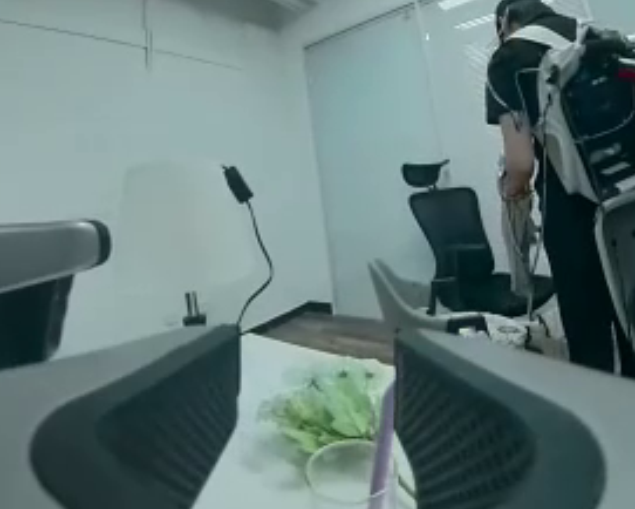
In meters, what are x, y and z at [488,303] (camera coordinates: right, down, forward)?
(0.815, 0.261, 1.642)

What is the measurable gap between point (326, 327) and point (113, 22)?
2598 millimetres

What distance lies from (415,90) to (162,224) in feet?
7.445

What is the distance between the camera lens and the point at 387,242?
261.3cm

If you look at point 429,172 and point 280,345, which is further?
point 429,172

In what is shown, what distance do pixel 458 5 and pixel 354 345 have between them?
2.391 metres

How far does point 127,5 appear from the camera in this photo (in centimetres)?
178.0

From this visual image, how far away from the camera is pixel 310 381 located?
1.450 ft

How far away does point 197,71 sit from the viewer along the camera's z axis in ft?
7.251

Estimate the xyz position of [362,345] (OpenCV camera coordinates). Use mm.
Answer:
(287, 602, 2350)

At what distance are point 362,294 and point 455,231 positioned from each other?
1.066 meters

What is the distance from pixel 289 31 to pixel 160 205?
117.31 inches

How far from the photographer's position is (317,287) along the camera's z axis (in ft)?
9.963

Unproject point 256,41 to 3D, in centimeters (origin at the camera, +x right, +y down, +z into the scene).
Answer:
(-52.6, -175.8, 256.4)

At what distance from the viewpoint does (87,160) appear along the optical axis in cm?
176.6

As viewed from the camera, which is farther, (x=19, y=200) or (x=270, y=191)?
(x=270, y=191)

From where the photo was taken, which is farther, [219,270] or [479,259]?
[479,259]

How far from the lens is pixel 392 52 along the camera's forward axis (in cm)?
225.1

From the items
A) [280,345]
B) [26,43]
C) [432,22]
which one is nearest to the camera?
[280,345]

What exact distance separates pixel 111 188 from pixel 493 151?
92.46 inches

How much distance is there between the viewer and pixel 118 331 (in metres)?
1.975

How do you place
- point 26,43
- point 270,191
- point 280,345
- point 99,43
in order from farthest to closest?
1. point 270,191
2. point 99,43
3. point 26,43
4. point 280,345

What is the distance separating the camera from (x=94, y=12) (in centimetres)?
163.7
